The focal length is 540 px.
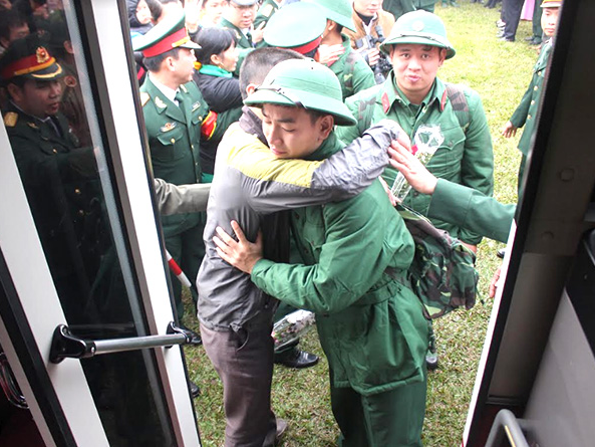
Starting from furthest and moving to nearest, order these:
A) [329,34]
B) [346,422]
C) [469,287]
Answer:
[329,34] → [346,422] → [469,287]

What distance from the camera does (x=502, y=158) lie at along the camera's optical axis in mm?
5739

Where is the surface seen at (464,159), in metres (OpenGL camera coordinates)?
(0.83, 0.32, -2.74)

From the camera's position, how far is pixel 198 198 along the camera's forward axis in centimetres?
264

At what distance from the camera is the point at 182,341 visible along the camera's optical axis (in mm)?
1755

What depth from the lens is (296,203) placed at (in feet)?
5.44

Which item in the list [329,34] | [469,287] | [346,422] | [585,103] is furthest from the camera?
[329,34]

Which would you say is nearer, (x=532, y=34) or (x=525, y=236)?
(x=525, y=236)

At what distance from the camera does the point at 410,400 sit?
7.07 feet

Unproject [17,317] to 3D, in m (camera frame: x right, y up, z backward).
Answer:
(-0.58, -0.20, -1.11)

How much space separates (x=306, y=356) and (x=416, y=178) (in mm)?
1596

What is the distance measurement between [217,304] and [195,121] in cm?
153

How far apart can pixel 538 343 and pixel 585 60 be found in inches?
30.5

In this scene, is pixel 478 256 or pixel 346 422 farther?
pixel 478 256

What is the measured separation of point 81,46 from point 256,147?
64 centimetres

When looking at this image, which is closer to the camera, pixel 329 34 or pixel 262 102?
pixel 262 102

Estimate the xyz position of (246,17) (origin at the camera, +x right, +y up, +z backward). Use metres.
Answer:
(-0.44, 1.78, -4.71)

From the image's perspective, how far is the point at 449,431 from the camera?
2.85 metres

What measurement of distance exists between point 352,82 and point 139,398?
8.77 ft

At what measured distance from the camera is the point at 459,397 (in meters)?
3.05

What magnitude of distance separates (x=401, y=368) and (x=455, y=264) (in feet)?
1.41

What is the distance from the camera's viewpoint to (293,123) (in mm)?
1674

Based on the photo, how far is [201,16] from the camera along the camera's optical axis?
544 centimetres
